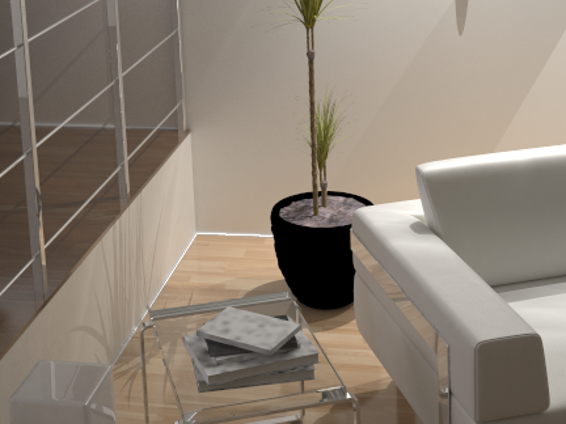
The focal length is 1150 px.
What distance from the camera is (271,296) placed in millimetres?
3355

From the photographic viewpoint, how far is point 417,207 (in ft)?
11.4

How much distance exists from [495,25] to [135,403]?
1908 millimetres

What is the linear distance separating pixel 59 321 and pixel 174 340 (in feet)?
1.40

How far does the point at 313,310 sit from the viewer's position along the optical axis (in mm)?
4169

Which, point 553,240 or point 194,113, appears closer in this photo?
point 553,240

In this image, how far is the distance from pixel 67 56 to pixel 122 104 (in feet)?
3.02

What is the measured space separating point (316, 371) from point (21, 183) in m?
1.63

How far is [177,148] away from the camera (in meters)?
4.51

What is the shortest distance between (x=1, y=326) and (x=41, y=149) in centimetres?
149

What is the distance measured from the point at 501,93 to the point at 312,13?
3.12 feet

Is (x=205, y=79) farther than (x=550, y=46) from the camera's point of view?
Yes

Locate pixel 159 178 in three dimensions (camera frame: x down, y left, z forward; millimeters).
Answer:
(-125, 458, 4283)

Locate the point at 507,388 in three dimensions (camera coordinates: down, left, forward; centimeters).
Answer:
(39, -51, 275)

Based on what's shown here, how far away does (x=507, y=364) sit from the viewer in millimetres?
2730

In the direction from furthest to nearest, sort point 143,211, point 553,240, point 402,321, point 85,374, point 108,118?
point 108,118, point 143,211, point 553,240, point 402,321, point 85,374

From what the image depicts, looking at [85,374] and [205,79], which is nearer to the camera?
[85,374]

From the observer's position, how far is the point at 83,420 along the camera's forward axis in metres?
2.70

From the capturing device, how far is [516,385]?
9.04 feet

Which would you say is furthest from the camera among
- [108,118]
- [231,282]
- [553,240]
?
[108,118]

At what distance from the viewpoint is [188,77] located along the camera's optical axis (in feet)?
15.1

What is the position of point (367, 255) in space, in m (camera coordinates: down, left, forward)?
(0.12, -0.24, 3.38)

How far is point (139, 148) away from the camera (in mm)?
4475
